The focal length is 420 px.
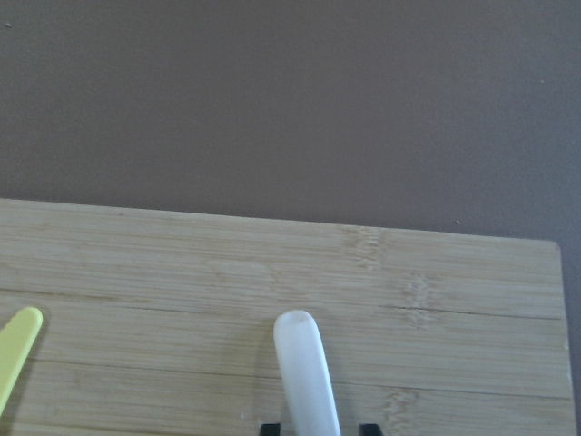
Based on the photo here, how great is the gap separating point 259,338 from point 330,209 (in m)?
0.067

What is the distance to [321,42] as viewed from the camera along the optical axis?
223 millimetres

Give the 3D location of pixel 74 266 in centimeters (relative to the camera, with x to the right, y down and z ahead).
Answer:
(-8.7, 1.9, 17.1)

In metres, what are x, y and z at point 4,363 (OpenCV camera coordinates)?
(-0.106, 0.053, 0.156)

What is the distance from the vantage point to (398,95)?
21.5cm

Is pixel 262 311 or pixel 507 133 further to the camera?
pixel 507 133

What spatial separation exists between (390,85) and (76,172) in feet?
0.523

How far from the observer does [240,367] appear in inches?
6.43

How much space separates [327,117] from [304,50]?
4.1 cm

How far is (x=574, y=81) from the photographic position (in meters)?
0.222

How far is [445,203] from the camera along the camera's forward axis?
20.0cm

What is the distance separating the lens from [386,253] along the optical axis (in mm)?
178

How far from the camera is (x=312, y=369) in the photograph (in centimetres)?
15.3

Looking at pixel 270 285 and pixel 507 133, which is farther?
pixel 507 133

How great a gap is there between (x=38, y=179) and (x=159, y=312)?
90 mm

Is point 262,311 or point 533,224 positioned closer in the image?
point 262,311

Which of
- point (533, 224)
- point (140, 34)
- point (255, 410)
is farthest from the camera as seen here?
point (140, 34)

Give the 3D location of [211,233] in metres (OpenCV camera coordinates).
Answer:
(-0.033, 0.006, 0.177)

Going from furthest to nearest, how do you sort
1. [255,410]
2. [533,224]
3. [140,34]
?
[140,34], [533,224], [255,410]

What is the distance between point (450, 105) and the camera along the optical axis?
21.5 centimetres

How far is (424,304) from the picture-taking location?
173 millimetres

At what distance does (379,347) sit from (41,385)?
0.426 ft
